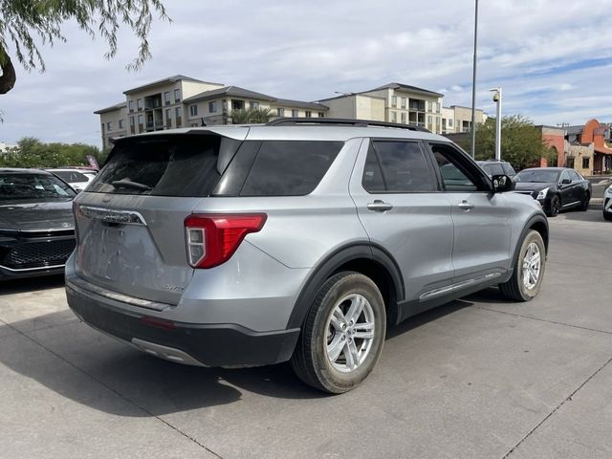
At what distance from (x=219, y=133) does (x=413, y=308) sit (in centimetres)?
200

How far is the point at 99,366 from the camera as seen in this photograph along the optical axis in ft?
13.4

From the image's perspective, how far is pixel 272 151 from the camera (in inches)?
127

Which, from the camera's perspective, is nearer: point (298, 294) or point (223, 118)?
point (298, 294)

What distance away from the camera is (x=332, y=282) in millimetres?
3311

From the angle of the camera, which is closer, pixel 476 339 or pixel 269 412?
pixel 269 412

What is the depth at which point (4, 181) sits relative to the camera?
25.9ft

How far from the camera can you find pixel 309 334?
3201 millimetres

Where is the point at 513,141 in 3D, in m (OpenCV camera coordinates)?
(18.96, -8.10, 47.62)

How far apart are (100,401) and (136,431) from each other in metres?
0.56

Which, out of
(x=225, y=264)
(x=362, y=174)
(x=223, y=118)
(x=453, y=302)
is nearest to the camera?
(x=225, y=264)

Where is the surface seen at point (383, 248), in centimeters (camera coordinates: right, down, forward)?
(54, 13, 362)

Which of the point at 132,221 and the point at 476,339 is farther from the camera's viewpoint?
the point at 476,339

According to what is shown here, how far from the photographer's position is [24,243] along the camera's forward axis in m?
6.06

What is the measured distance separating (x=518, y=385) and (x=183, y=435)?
7.40 ft

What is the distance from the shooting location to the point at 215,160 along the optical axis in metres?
3.05

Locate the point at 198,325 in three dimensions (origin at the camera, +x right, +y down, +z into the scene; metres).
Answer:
(-0.59, 0.53, 2.86)

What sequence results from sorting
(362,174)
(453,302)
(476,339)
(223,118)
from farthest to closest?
(223,118)
(453,302)
(476,339)
(362,174)

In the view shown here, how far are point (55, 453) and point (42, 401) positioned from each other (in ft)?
2.55

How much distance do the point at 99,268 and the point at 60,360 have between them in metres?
1.31

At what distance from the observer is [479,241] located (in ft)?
15.5

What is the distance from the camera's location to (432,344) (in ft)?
14.6

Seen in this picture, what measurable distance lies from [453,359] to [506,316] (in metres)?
1.38
